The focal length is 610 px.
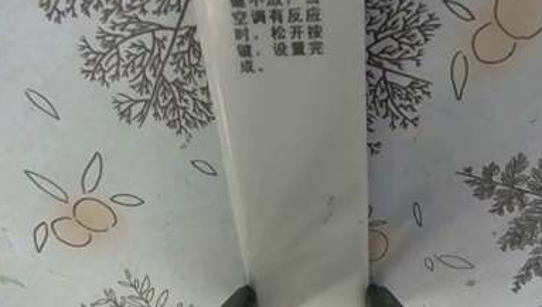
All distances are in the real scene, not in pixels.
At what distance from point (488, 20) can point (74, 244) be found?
10.0 cm

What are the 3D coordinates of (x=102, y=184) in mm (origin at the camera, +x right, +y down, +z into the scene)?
(-35, 7, 132)

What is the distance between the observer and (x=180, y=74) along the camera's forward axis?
0.12m

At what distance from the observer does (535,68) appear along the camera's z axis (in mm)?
112

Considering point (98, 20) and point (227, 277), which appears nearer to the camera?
point (98, 20)

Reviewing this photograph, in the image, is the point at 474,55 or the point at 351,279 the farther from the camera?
the point at 351,279

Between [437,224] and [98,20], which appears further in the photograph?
[437,224]

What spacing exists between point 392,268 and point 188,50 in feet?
0.23

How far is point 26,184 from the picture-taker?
13.3cm

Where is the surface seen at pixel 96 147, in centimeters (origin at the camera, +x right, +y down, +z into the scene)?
(-3.5, -0.1, 12.7)

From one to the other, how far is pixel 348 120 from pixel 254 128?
18mm

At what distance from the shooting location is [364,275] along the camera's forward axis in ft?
0.46

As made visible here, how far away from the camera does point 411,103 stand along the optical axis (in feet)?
0.39

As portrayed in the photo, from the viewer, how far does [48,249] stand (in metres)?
0.14

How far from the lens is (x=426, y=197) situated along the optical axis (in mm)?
130

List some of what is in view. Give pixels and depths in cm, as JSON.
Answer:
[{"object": "cover", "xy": [292, 88], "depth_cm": 11.4}]

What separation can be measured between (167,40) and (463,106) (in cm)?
5.7

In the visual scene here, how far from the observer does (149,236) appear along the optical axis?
14.0 centimetres
